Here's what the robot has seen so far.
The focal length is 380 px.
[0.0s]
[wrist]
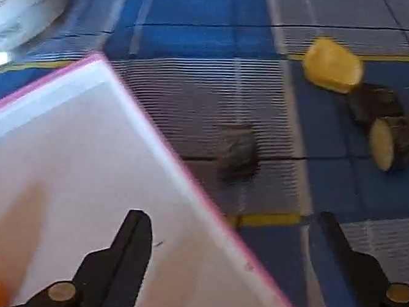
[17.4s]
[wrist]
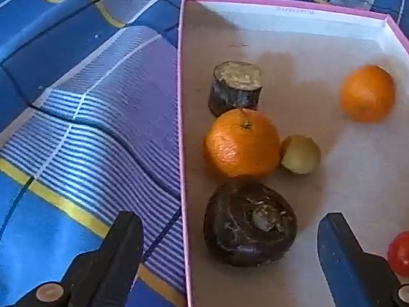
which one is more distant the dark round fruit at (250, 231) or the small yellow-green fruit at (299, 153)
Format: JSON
{"answer": "small yellow-green fruit"}

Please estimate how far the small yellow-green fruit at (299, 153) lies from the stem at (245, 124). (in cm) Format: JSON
{"answer_cm": 3.7}

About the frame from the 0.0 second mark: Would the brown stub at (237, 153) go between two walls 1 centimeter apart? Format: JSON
{"answer": false}

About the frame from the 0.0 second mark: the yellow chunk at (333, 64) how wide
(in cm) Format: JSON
{"answer_cm": 5.0}

